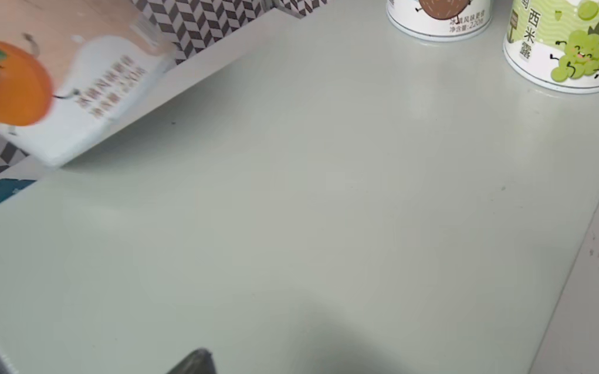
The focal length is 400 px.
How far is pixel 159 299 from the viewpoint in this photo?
15.8cm

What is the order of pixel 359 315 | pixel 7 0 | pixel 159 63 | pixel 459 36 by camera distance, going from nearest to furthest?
pixel 359 315, pixel 7 0, pixel 159 63, pixel 459 36

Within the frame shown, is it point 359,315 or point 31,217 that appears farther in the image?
point 31,217

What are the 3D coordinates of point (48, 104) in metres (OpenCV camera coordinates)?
(-0.093, -0.031, 0.175)

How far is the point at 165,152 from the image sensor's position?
201mm

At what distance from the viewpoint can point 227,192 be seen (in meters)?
0.181

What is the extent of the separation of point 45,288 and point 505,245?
17.1cm

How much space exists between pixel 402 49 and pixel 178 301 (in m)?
0.168

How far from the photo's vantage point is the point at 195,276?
0.161 metres

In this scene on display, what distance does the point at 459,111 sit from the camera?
0.618 ft

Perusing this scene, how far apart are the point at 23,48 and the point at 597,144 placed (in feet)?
0.798

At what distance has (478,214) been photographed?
0.154 m

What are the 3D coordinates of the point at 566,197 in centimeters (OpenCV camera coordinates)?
(11.6, 0.5, 15.1)

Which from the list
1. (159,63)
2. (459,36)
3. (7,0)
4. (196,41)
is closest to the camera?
(7,0)

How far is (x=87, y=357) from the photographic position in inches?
5.96

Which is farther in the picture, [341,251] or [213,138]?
[213,138]

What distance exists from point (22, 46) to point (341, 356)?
0.154 m

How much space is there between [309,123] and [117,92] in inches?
3.18

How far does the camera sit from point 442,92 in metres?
0.198

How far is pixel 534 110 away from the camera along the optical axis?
18.1 cm

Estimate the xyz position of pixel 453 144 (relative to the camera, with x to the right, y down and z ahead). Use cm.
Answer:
(7.5, -1.9, 17.7)

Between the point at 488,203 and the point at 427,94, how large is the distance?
6.9 cm

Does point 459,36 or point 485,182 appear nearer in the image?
point 485,182
